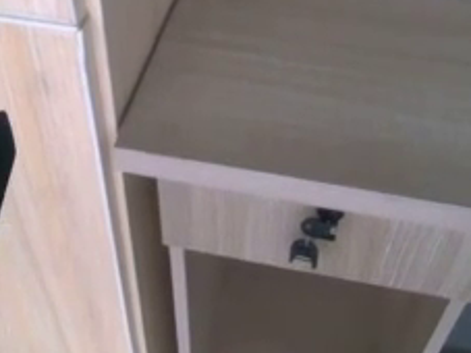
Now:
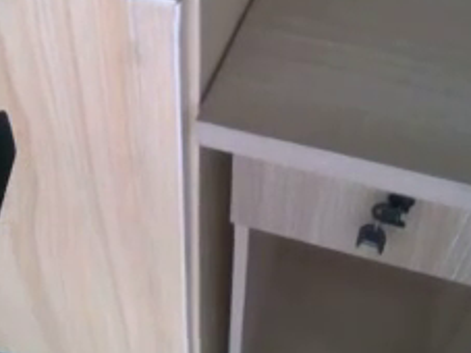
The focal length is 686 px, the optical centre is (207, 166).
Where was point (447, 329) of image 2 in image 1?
[395, 328]
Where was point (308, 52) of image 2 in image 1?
[227, 67]
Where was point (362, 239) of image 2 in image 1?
[294, 254]
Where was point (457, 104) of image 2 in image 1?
[380, 111]
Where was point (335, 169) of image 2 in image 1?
[260, 187]
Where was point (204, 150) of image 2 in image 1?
[127, 176]
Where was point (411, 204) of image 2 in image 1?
[340, 217]
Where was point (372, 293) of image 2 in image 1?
[322, 296]
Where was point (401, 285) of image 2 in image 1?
[350, 285]
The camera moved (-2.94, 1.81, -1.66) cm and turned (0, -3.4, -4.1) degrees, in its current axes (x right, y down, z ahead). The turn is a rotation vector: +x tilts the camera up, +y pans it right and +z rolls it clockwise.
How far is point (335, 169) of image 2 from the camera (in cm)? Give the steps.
In image 1: (260, 187)
Lens distortion: small
With the camera's turn undone = (260, 187) rotated by (0, 3.4, 4.1) degrees = (300, 192)
Parallax in x = 300 − 335 = -35 px
Pixels from centre = 300 − 207 = 93 px
Depth = (focal length × move right − pixels from centre × move ahead) / parallax = (686 × (-2.94) − 93 × (-1.66)) / (-35) = (-2016.84 − (-154.38)) / (-35) = -1862.46 / (-35) = 53.2 cm
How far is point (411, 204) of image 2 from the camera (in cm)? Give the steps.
In image 1: (340, 217)
Lens distortion: small
With the camera's turn undone = (340, 217) rotated by (0, 3.4, 4.1) degrees = (379, 229)
Parallax in x = 379 − 411 = -32 px
Pixels from centre = 379 − 207 = 172 px
Depth = (focal length × move right − pixels from centre × move ahead) / parallax = (686 × (-2.94) − 172 × (-1.66)) / (-32) = (-2016.84 − (-285.52)) / (-32) = -1731.32 / (-32) = 54.1 cm
